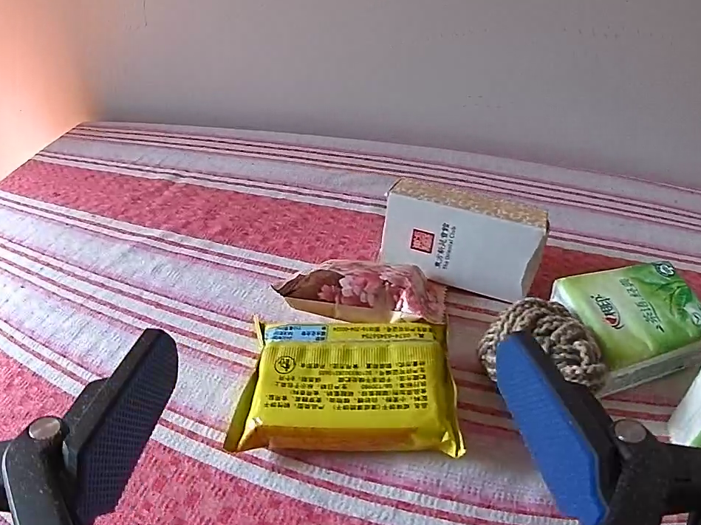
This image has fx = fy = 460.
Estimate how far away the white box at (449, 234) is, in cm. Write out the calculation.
Real size ≈ 7.7 cm
Edge pixels: (384, 217), (541, 260)
Size in pixels = √((541 - 384)² + (260 - 217)²) = 163 px
Distance = focal length · real size / size in pixels = 460 · 7.7 / 163 = 21.7 cm
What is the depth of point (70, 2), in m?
0.381
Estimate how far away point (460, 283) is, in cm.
21.0
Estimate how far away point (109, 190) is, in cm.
31.0
